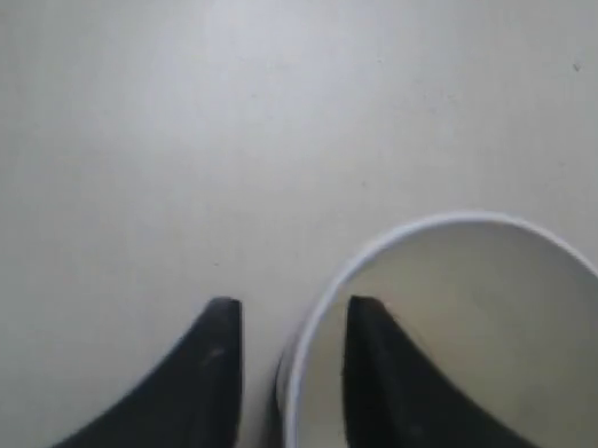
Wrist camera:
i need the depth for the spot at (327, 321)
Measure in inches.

Around 8 inches.

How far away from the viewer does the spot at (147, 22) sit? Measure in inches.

Around 8 inches.

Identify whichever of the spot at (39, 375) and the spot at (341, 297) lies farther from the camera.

The spot at (341, 297).

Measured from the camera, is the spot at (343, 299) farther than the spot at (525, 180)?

No.

